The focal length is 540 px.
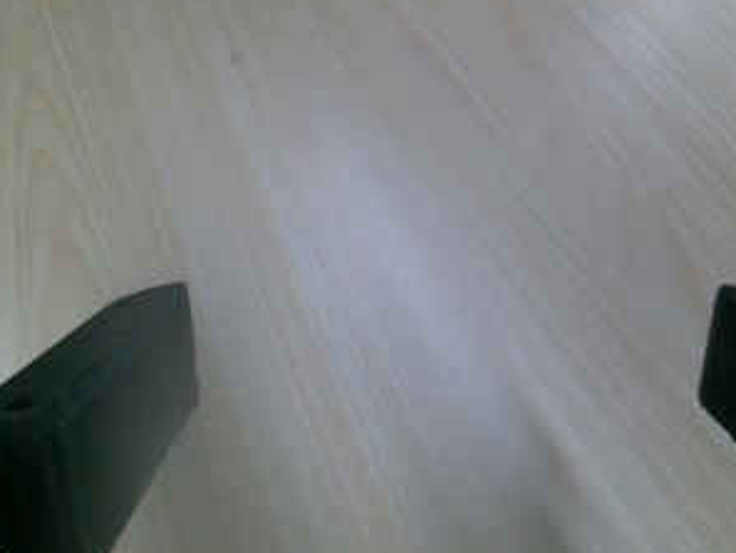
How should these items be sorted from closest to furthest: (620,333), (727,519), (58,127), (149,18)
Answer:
1. (727,519)
2. (620,333)
3. (58,127)
4. (149,18)

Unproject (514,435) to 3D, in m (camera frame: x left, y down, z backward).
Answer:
(-0.041, 0.044, -0.147)

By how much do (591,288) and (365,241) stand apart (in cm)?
7.3

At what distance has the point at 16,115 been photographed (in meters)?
0.210

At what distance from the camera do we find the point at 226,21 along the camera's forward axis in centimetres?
22.9

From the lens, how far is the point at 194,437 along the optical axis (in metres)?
0.152

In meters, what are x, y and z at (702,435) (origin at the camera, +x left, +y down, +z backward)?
(-0.093, 0.044, -0.144)

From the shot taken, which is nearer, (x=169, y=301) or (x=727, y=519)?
(x=169, y=301)

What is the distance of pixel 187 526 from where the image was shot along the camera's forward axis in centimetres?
14.2

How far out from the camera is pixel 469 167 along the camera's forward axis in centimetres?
18.8

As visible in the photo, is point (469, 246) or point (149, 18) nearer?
point (469, 246)

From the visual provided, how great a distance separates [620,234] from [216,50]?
17.2 cm

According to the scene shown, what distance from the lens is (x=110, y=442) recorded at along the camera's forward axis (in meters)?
0.069

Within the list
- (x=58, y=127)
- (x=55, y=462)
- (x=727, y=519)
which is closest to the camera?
(x=55, y=462)

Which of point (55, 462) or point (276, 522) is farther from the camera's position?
point (276, 522)

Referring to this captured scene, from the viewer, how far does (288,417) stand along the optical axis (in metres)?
0.153

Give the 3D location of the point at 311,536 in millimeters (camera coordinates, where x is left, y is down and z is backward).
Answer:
(14, 66, -139)

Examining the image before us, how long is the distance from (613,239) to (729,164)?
0.057 meters

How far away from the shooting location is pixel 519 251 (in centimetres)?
17.2

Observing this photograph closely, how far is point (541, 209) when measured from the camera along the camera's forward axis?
0.587 feet

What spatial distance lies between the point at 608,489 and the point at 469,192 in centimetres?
10.0

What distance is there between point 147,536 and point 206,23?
19.5cm
